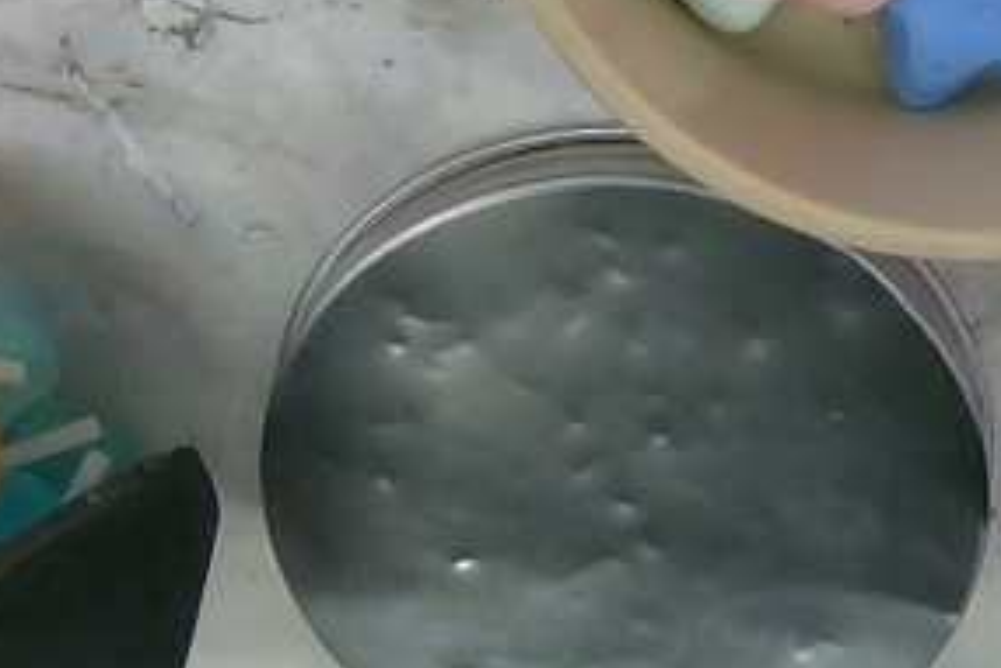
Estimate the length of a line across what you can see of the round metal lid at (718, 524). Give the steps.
Real size: about 8.2 cm
Opposite edges: (292, 332), (949, 629)
Size in pixels = sqrt((949 - 292)^2 + (629 - 332)^2) = 721 px
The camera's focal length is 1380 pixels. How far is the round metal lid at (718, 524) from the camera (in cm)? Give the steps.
Distance from the camera = focal length * real size / size in pixels = 1380 * 8.2 / 721 = 15.7 cm
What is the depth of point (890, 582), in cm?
15.7
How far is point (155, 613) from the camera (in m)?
0.135
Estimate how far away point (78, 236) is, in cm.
15.7
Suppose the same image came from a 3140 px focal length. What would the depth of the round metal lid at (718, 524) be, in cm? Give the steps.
Distance from the camera = focal length * real size / size in pixels = 3140 * 8.2 / 721 = 35.7 cm
